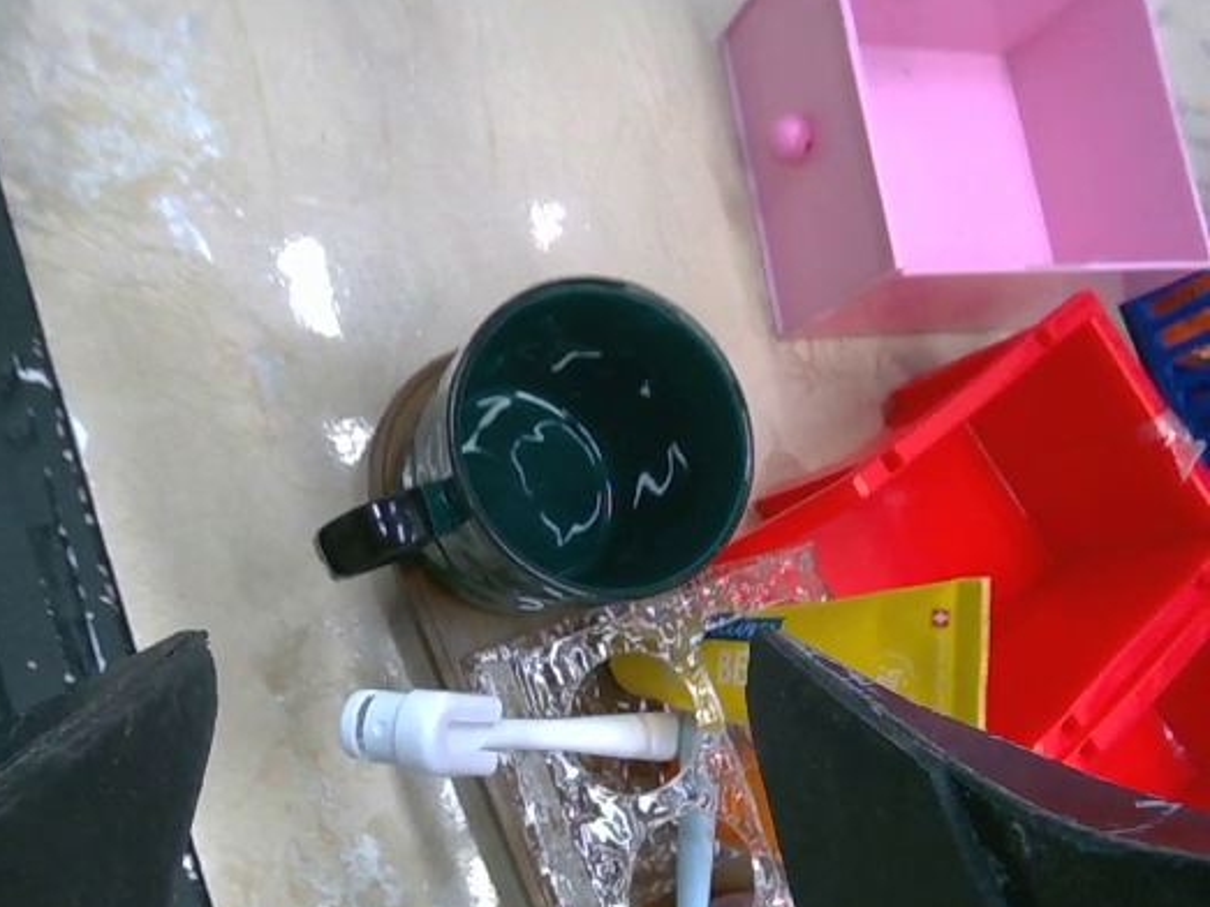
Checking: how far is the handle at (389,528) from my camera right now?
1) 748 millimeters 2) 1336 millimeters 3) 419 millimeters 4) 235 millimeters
4)
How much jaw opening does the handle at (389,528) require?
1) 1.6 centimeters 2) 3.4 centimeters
1)
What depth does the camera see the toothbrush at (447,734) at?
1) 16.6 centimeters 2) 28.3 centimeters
1)
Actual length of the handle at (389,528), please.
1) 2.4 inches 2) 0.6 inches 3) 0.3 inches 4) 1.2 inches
4)
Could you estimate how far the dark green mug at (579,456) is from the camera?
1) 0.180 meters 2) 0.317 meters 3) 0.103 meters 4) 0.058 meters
2)
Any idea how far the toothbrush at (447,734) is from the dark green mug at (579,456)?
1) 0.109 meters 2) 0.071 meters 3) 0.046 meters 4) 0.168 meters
4)
